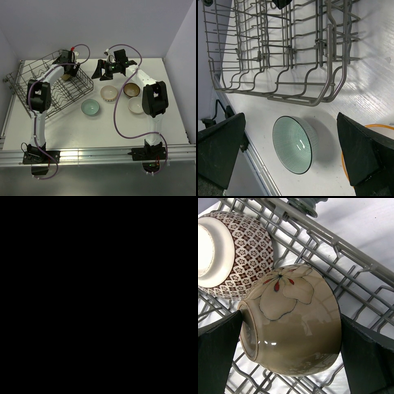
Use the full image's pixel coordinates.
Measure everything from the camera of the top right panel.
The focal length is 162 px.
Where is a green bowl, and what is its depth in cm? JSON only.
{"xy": [294, 143], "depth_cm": 35.5}
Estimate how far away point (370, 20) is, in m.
0.232
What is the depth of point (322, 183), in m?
0.336
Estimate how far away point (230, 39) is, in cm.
57.8
